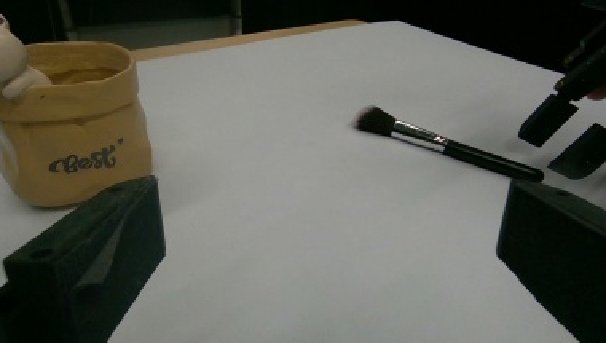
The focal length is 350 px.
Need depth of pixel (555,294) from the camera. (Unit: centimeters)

The range from the camera to pixel (555,294) is 7.2 cm.

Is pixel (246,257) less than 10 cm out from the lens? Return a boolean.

false

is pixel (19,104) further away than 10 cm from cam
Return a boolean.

true

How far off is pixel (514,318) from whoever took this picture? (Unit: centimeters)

The estimated depth of pixel (514,318) from the camera is 17.7 cm.

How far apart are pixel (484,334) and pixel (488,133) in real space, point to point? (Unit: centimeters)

Pixel (484,334) and pixel (488,133) are 22.0 cm apart.

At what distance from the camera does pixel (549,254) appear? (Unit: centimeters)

The camera is separated from pixel (549,254) by 7.3 cm.

